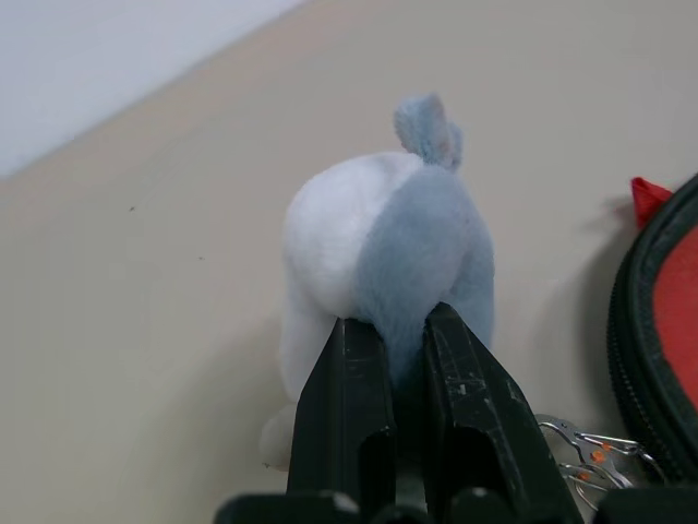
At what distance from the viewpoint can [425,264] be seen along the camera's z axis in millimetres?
76

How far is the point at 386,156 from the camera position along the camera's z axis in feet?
0.32

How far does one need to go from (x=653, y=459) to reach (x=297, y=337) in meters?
0.09

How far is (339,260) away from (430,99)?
0.154ft

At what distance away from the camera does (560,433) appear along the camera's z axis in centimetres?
12.0

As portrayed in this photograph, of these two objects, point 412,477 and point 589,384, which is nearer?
point 412,477

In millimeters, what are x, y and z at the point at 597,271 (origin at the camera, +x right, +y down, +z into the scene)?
(91, 3, 156)

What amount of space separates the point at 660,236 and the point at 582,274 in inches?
1.07

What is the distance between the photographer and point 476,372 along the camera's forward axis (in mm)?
67

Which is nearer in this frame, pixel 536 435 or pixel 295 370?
pixel 536 435

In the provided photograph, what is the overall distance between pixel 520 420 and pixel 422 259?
0.03 meters

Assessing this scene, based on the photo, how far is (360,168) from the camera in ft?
0.31

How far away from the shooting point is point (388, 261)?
75mm

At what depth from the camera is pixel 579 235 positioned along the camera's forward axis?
0.549 feet

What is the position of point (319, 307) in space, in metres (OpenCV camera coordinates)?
(-0.006, 0.009, 0.090)

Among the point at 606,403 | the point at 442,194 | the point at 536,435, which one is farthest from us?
the point at 606,403

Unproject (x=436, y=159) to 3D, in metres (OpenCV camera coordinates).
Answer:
(0.020, -0.024, 0.099)

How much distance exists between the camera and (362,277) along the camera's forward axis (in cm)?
7.5

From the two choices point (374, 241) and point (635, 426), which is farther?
point (635, 426)

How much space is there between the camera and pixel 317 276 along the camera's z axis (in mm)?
82

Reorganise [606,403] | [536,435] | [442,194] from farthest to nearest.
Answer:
[606,403] → [442,194] → [536,435]

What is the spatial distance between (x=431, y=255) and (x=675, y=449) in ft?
0.27
